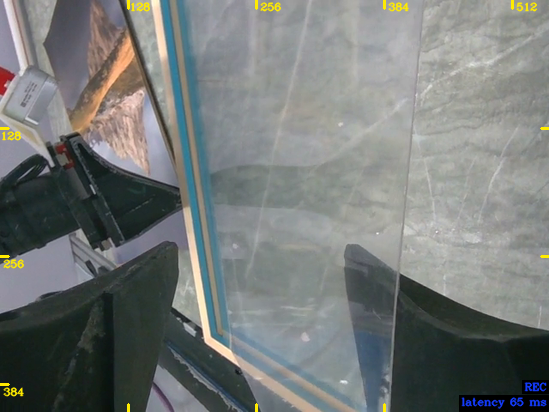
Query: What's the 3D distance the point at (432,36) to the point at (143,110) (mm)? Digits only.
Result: 329
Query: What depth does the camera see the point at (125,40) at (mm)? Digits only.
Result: 411
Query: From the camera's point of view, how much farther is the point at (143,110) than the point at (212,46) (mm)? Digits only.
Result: 109
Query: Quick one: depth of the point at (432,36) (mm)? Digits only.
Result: 185
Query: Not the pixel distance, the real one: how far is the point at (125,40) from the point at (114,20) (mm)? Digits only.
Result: 32
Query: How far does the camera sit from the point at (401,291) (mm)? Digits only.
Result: 94
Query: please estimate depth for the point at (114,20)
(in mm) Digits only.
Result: 418
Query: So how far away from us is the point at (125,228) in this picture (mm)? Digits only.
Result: 343
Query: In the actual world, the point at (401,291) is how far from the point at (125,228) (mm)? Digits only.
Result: 301
